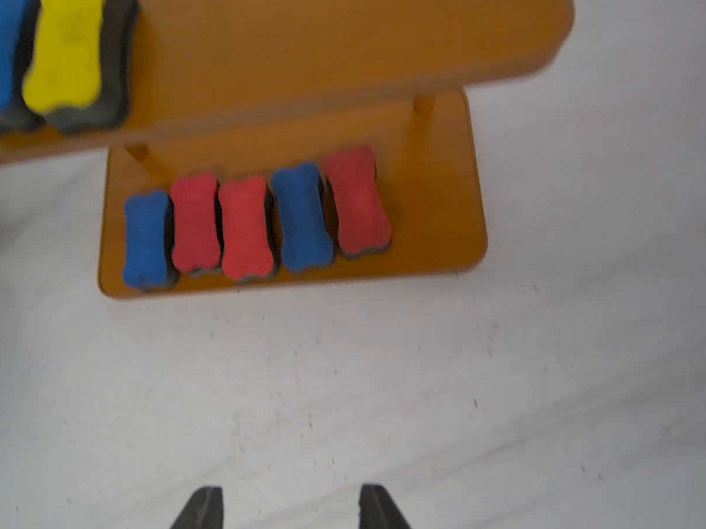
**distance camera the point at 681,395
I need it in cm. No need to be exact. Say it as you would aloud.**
twenty-six centimetres

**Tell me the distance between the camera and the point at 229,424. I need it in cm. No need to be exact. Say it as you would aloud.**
twenty-six centimetres

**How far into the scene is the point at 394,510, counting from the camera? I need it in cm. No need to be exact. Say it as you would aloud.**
eight centimetres

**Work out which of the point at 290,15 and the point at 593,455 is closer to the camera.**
the point at 290,15

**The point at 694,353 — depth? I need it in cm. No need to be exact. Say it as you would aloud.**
twenty-seven centimetres

